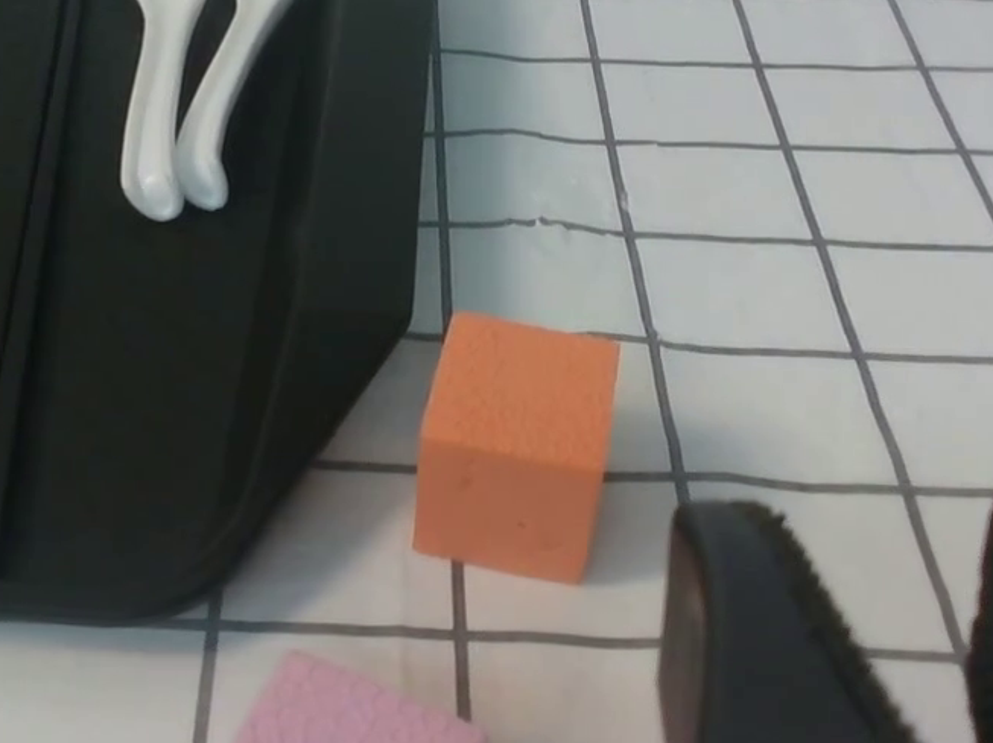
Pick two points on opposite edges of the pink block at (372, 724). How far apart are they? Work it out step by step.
True size ≈ 3.8 cm
Endpoints: (242, 724), (473, 724)
Size in pixels = 473 - 242 = 231 px
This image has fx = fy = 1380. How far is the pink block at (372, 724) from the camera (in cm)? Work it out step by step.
Distance = focal length · true size / size in pixels = 1380 · 3.8 / 231 = 22.7 cm
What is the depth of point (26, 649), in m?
0.272
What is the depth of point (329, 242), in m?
0.322
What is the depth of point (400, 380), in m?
0.324
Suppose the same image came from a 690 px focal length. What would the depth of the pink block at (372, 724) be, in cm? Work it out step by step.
Distance = focal length · true size / size in pixels = 690 · 3.8 / 231 = 11.4 cm
